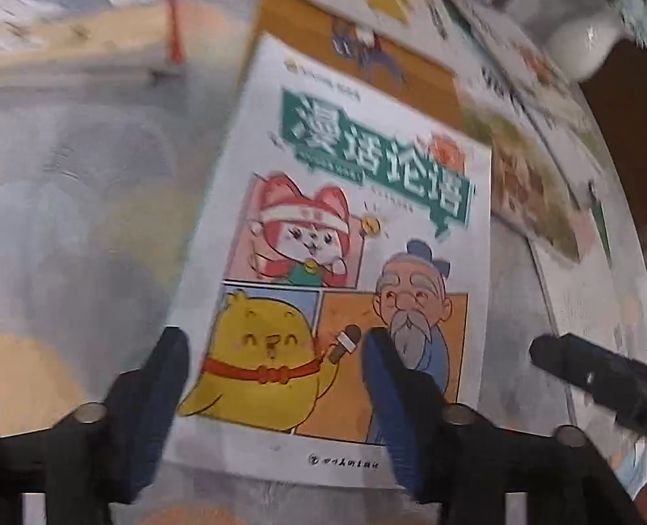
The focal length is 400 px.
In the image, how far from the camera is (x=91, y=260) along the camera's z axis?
13.8cm

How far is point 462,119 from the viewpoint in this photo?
28.3cm

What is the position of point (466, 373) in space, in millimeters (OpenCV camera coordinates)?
(81, 62, 210)

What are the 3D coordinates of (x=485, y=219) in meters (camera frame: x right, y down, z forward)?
(0.106, -0.026, 0.247)

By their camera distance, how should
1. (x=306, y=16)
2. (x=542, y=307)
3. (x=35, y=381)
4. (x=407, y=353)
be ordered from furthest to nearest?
1. (x=542, y=307)
2. (x=306, y=16)
3. (x=407, y=353)
4. (x=35, y=381)

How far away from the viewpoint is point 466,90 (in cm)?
30.8

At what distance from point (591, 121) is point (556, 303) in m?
0.516

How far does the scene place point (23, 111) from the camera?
135 mm

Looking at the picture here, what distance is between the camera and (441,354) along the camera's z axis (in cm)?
20.4

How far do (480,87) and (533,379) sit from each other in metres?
0.251

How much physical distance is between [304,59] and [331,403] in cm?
18.8

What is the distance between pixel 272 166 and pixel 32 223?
0.369ft

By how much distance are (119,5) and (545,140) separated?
385mm

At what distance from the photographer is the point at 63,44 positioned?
5.15 inches

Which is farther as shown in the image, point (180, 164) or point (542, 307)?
point (542, 307)

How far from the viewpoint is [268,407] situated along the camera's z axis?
0.157 m

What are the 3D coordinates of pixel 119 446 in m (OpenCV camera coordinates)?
(-0.038, 0.037, 0.065)

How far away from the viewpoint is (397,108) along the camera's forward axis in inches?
9.29

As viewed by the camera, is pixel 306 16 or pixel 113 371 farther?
pixel 306 16

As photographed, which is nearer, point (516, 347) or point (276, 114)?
point (276, 114)

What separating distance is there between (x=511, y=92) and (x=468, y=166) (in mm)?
179

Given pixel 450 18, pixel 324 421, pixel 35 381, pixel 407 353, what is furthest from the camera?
pixel 450 18

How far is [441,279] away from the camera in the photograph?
0.710ft
